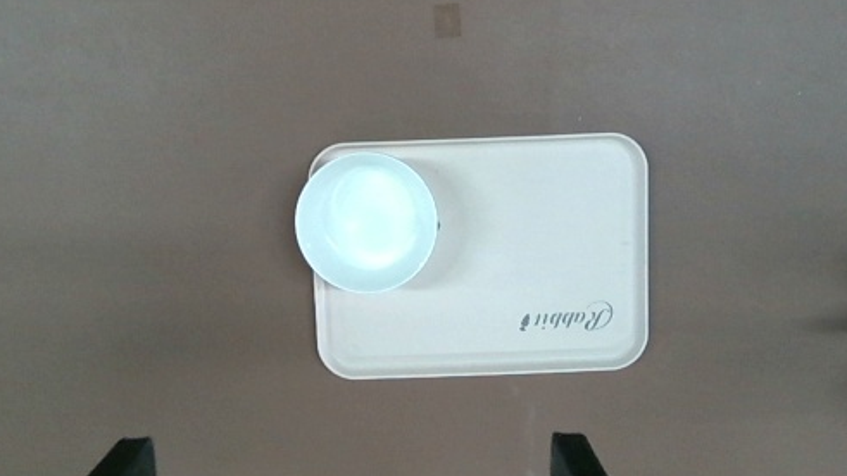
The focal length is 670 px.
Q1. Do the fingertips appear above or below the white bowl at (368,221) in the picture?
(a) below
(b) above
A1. a

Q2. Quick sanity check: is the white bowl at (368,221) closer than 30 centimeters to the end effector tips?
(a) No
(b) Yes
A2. a

